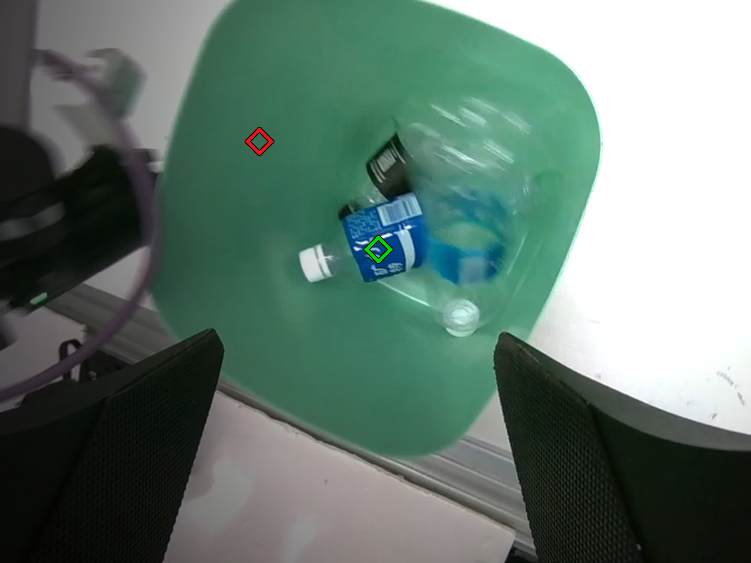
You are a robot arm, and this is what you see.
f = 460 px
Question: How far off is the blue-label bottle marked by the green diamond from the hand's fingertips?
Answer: Distance from the claw tips to the blue-label bottle marked by the green diamond is estimated at 0.240 meters.

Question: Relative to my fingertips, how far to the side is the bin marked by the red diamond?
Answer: Measured left/right from the fingertips, the bin marked by the red diamond sits 0.073 meters to the left.

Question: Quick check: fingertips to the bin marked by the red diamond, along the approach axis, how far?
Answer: Along where the gripper points, the separation between its tips and the bin marked by the red diamond is 0.188 meters.

